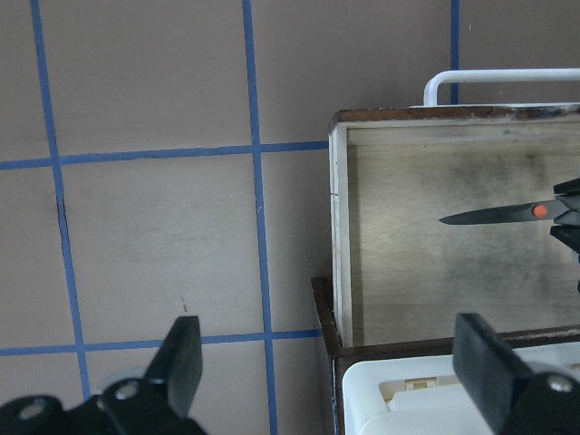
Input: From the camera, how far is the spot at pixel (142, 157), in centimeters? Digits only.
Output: 50.7
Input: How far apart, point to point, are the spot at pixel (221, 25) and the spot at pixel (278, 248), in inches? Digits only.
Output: 10.7
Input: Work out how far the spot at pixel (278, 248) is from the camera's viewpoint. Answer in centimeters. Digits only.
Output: 52.7
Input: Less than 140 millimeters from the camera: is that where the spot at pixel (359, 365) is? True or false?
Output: False
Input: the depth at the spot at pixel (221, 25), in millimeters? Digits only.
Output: 488
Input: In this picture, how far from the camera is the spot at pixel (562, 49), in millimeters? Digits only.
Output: 502
